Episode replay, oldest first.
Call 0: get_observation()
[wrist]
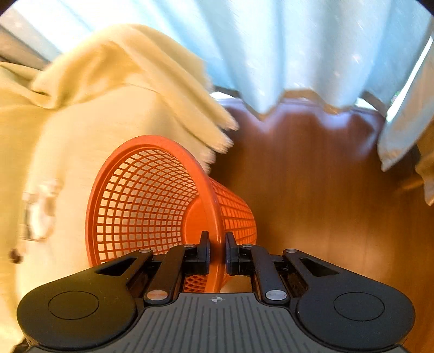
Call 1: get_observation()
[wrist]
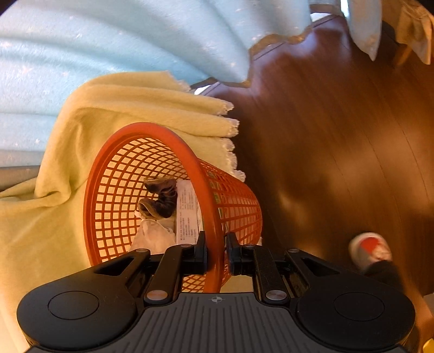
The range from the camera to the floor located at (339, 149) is 52.9 cm.
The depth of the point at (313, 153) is 57.4 cm.
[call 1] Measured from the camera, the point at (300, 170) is 59.3 cm away.
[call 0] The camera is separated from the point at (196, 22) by 40.1 cm.
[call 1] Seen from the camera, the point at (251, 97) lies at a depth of 68.7 cm.
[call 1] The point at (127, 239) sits 20.8 cm from the camera.
